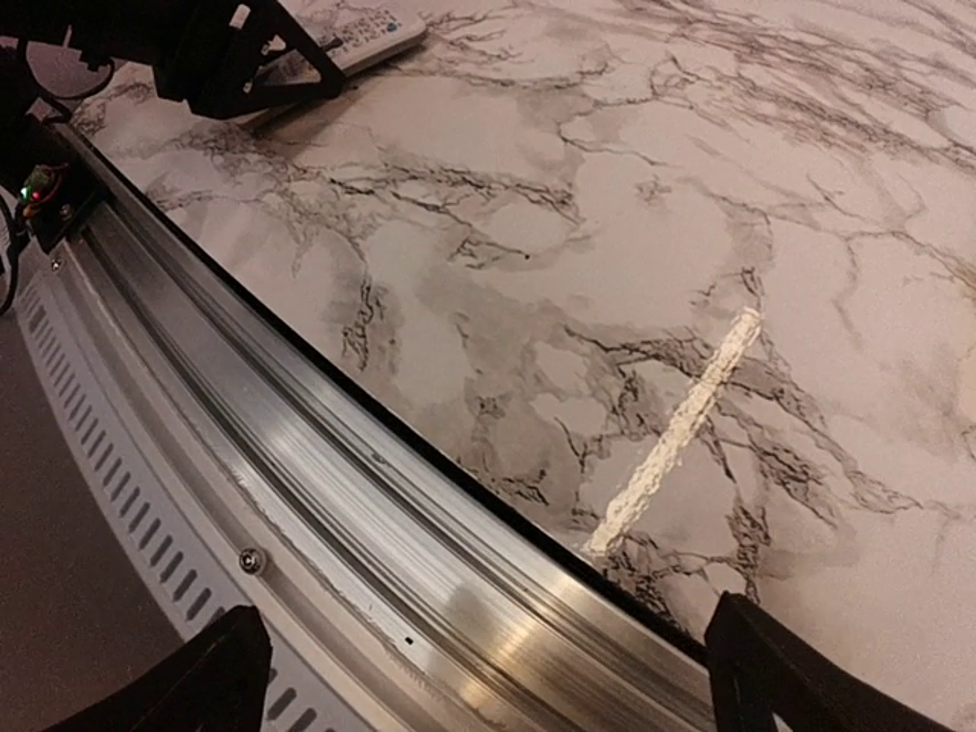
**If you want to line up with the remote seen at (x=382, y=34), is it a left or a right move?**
left

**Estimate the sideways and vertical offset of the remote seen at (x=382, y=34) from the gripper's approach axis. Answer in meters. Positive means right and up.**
-0.061, 0.146

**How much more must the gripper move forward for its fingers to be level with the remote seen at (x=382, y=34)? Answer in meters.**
0.287

